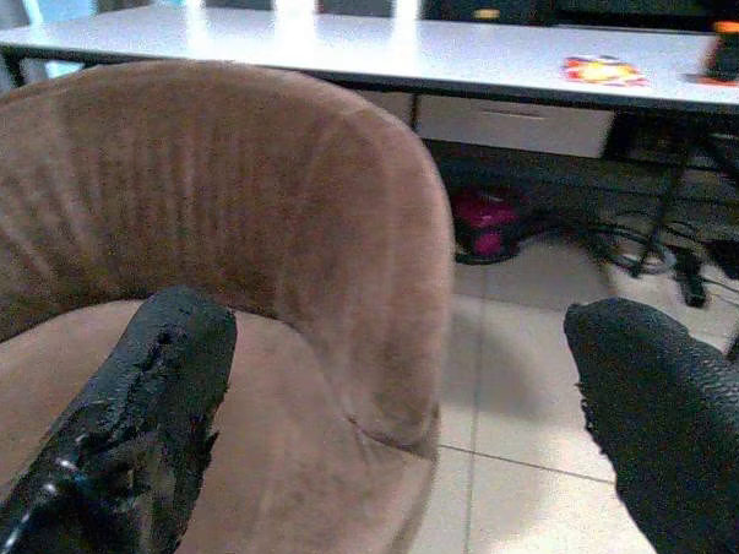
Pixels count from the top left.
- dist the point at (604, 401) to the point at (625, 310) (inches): 0.7
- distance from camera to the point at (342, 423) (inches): 24.4
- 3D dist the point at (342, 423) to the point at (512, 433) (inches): 21.8
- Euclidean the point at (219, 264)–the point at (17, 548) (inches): 27.0
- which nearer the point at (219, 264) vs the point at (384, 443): point at (384, 443)
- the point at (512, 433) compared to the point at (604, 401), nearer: point at (604, 401)
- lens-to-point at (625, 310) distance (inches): 3.7
